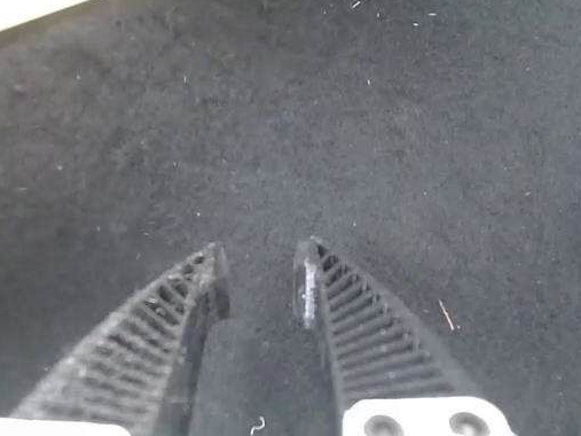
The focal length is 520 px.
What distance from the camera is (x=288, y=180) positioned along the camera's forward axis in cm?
15.9

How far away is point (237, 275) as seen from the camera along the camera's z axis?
0.151m

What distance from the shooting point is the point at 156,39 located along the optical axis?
0.161m

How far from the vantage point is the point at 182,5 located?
0.541ft

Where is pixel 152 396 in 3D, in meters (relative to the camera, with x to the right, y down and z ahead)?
(-0.021, 0.027, 0.080)

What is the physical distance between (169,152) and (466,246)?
9.5 centimetres

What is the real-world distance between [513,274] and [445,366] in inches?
3.08

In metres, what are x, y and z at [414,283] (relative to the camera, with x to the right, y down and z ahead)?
(0.037, 0.020, 0.158)

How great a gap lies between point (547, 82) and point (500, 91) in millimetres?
18

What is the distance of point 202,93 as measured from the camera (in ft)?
0.525

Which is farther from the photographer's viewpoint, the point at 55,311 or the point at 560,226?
the point at 560,226

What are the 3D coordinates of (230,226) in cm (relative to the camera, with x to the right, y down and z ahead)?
(-1.8, 0.3, 15.3)

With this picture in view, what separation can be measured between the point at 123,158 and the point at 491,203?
11.5cm

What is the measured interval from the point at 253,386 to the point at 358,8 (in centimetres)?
12.5

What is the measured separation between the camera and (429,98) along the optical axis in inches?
6.75

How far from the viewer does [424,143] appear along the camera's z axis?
0.551 feet

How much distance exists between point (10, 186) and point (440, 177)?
0.129 m

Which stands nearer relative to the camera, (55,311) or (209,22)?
(55,311)

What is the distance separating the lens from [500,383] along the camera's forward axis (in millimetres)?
157

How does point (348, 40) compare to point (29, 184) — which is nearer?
point (29, 184)

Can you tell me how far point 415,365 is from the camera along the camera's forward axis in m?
0.099
